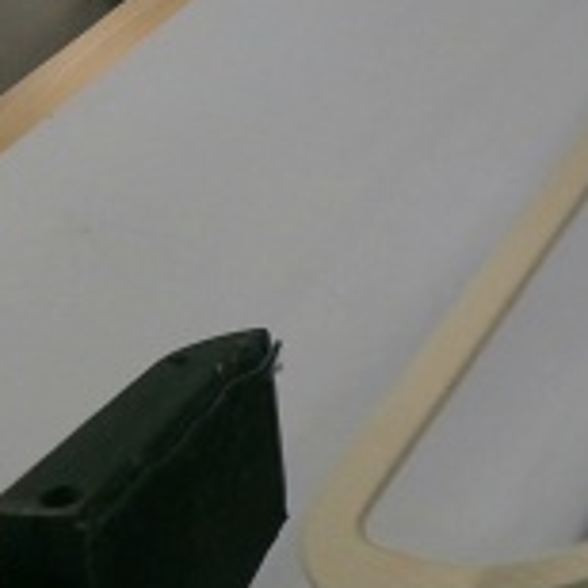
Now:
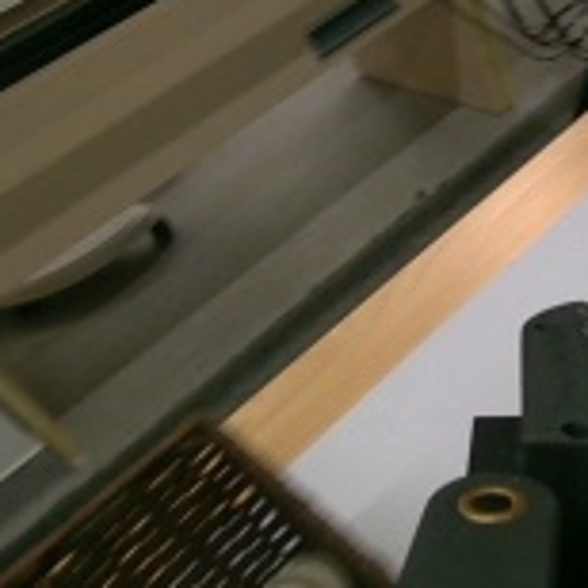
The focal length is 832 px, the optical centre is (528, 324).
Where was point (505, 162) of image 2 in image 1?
hidden
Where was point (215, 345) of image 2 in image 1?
out of view
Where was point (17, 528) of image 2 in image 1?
out of view
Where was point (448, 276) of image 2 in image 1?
out of view
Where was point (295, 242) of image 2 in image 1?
hidden
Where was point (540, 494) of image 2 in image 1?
on the gripper
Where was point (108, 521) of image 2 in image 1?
out of view
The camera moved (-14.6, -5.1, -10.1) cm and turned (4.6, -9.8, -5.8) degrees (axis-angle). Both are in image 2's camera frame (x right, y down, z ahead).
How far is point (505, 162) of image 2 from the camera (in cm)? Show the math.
Match in image 1: hidden, so can't triangulate
Depth by eye ~ 174.3 cm
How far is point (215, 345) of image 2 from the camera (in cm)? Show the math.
Match in image 1: out of view, so can't triangulate
Depth by eye ~ 156.2 cm
